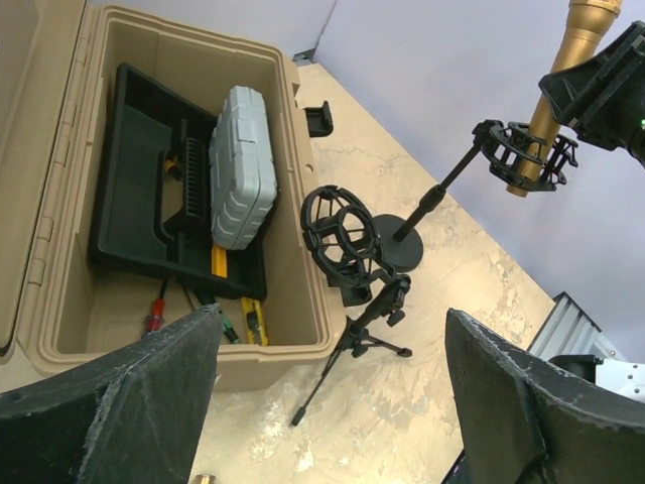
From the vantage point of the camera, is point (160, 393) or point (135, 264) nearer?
point (160, 393)

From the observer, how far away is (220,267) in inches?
21.80

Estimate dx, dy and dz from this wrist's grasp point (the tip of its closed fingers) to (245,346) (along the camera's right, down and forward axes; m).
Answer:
(-0.069, 0.063, 0.223)

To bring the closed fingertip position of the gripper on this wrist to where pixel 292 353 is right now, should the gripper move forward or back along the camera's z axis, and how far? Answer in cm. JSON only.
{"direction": "forward", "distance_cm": 22.6}

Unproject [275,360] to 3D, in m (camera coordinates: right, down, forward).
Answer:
(-0.039, 0.099, 0.367)

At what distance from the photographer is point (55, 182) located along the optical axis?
0.379 m

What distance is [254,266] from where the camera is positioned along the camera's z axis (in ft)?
1.841

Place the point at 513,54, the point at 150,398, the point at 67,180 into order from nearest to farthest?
the point at 150,398
the point at 67,180
the point at 513,54

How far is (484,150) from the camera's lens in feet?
1.601

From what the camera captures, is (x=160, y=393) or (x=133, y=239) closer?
(x=160, y=393)

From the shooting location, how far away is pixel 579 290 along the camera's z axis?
0.784m

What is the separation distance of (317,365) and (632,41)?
1.557 ft

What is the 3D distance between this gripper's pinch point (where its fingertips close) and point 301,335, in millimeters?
294

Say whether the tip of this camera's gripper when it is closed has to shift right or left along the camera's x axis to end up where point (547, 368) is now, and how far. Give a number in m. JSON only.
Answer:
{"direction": "right", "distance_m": 0.045}

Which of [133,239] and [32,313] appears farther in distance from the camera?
[133,239]

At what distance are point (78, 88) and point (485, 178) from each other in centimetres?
67.9

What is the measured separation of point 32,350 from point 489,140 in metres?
0.466

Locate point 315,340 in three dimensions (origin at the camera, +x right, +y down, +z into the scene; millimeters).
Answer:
(-5, 91, 402)

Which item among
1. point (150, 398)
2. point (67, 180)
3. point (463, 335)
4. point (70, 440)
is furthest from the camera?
point (67, 180)

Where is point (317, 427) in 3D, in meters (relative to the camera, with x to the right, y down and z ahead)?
(-0.005, 0.222, 0.518)

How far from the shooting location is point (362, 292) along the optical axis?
464 mm

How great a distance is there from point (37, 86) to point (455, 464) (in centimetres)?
62.1

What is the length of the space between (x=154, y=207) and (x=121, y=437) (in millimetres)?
489

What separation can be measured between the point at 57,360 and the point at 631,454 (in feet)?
1.140

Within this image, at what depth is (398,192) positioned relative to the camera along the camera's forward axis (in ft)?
2.657

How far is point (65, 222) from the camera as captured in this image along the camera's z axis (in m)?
0.369

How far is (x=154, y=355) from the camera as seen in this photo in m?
0.101
